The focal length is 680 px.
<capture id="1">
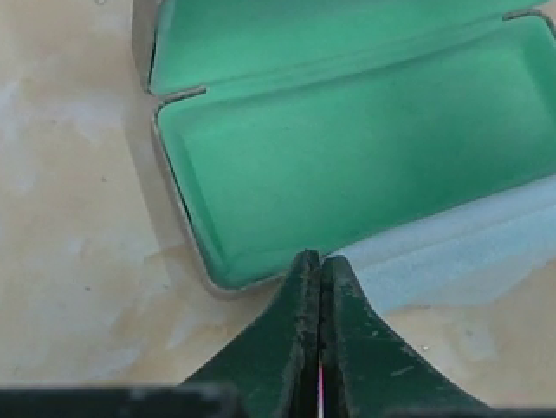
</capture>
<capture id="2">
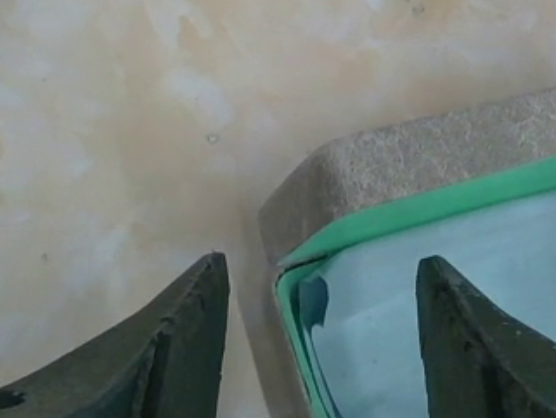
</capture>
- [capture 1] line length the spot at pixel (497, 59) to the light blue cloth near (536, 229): 10.4 cm
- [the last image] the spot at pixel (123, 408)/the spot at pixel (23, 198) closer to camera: the spot at pixel (123, 408)
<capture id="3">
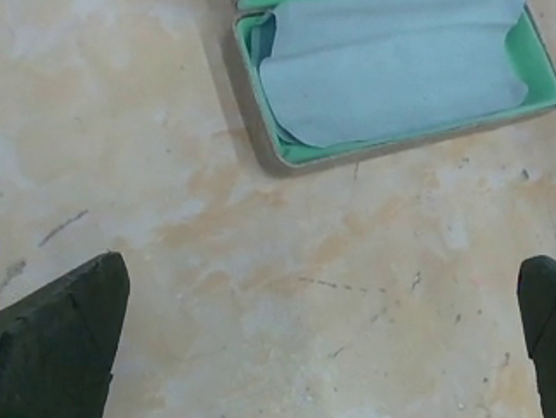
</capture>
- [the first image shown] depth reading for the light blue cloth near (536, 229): 18.1 cm
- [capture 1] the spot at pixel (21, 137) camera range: 21.7 cm
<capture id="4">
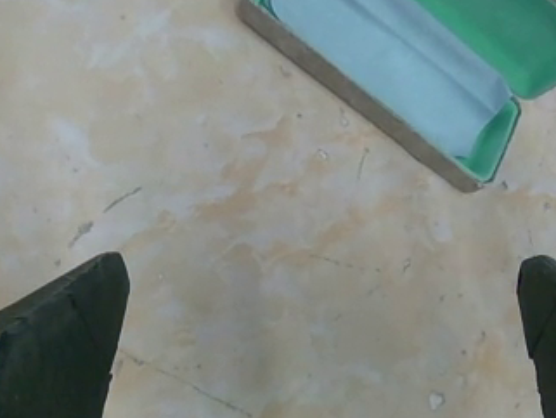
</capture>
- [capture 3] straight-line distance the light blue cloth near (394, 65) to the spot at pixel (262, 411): 15.7 cm
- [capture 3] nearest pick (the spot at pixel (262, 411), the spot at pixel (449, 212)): the spot at pixel (262, 411)
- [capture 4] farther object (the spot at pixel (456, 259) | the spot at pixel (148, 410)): the spot at pixel (456, 259)
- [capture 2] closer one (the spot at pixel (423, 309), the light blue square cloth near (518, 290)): the spot at pixel (423, 309)
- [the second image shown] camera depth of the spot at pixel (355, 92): 24.2 cm
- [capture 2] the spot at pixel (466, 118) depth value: 14.8 cm
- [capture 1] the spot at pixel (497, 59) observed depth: 26.1 cm
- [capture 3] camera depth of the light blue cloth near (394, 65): 29.6 cm
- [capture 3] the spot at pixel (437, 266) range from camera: 28.6 cm
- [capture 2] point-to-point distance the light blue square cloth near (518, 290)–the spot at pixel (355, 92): 8.9 cm
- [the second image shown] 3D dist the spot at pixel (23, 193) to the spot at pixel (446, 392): 14.3 cm
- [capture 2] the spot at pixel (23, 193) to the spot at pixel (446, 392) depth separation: 9.3 cm
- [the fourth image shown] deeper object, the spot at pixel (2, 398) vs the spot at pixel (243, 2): the spot at pixel (243, 2)
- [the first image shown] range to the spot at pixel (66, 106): 22.3 cm
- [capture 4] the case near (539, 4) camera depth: 31.9 cm
